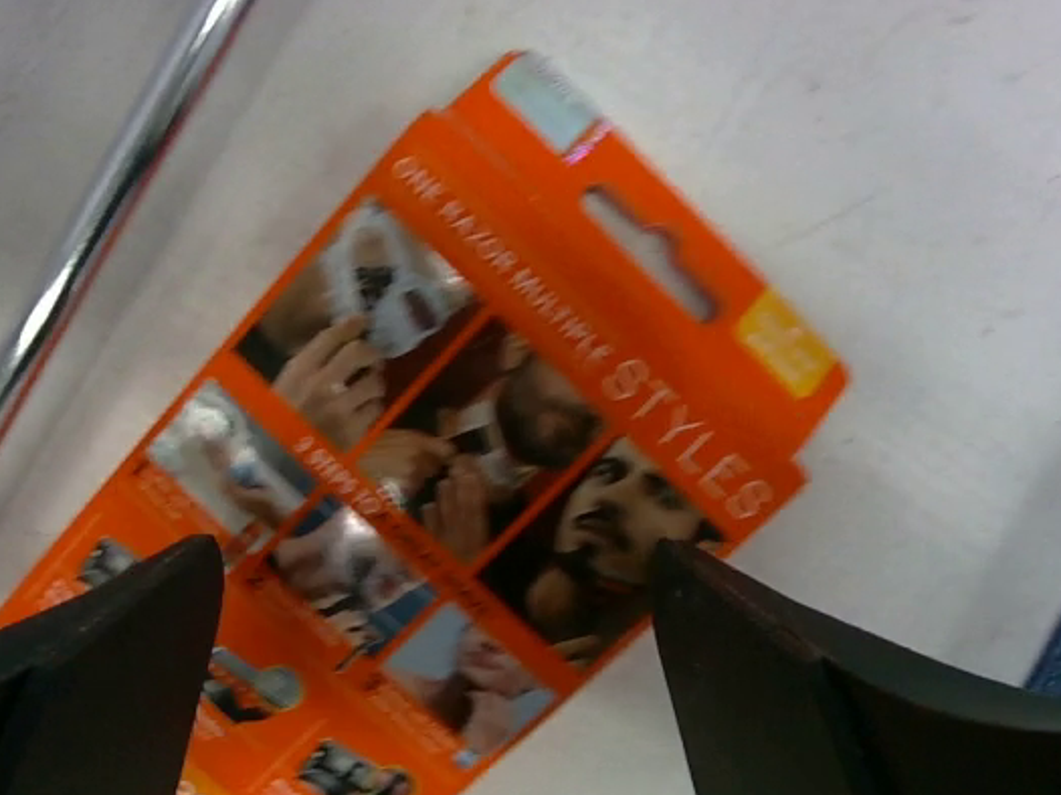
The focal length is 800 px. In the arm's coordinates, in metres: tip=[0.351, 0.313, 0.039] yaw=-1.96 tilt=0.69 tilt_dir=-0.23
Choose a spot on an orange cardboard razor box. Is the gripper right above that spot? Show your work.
Orange cardboard razor box: pixel (437, 454)
Spot straight below the gripper: (434, 513)
Offset right in the picture ≈ 0.001 m
Offset up in the picture ≈ 0.013 m
Picture right, in the arm's axes = (cos(yaw), sin(yaw)) = (cos(-1.96), sin(-1.96)) = (-0.379, -0.925)
Picture up, in the arm's axes = (-sin(yaw), cos(yaw)) = (0.925, -0.379)
Move = offset right * picture right + offset up * picture up = 0.001 * (-0.379, -0.925) + 0.013 * (0.925, -0.379) = (0.012, -0.006) m
New position = tip + move = (0.351, 0.313) + (0.012, -0.006) = (0.363, 0.307) m
Length of the move = sqrt(0.012^2 + (-0.006)^2) = 0.013 m
Lined up (within 0.02 m)? 0.013 < 0.02, so yes
